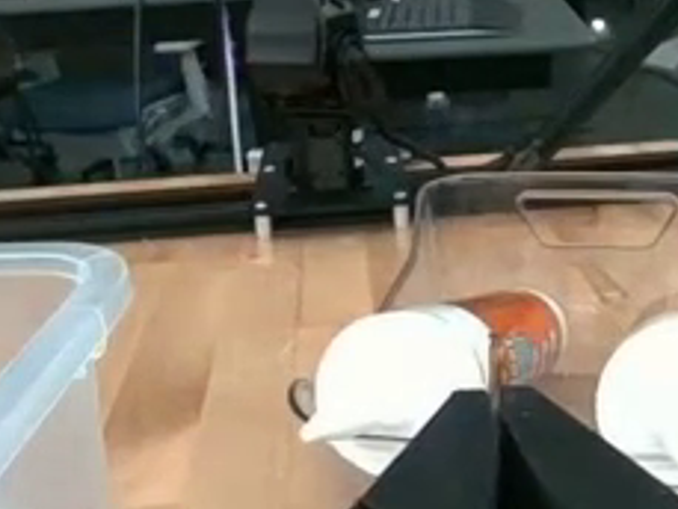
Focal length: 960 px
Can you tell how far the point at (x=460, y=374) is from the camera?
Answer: Approximately 0.281 meters
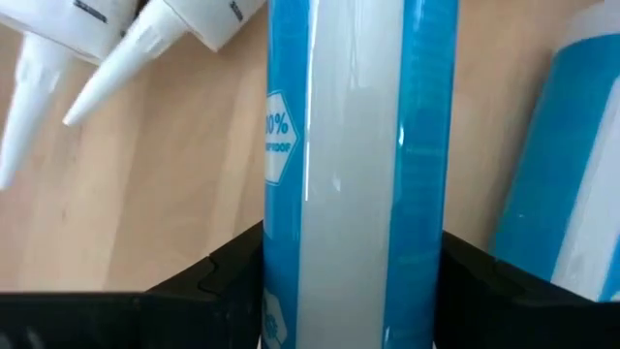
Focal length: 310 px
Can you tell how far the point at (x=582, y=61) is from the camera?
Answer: Approximately 0.125 meters
